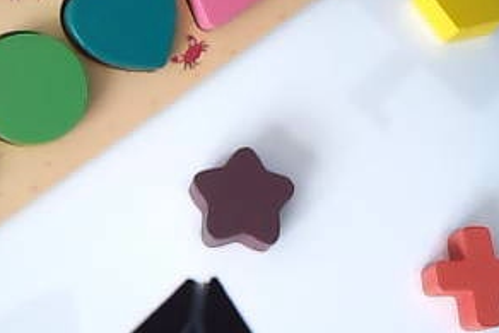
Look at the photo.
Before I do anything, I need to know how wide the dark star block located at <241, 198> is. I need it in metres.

Around 0.034 m

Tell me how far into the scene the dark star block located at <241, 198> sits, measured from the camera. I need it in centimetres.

Around 25.9 cm

